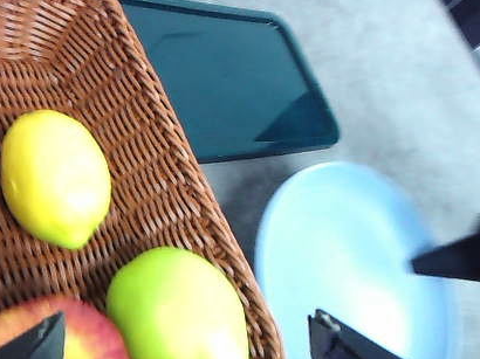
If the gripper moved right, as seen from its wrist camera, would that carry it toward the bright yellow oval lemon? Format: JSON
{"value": "no"}
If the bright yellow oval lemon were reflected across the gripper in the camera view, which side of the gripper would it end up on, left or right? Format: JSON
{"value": "right"}
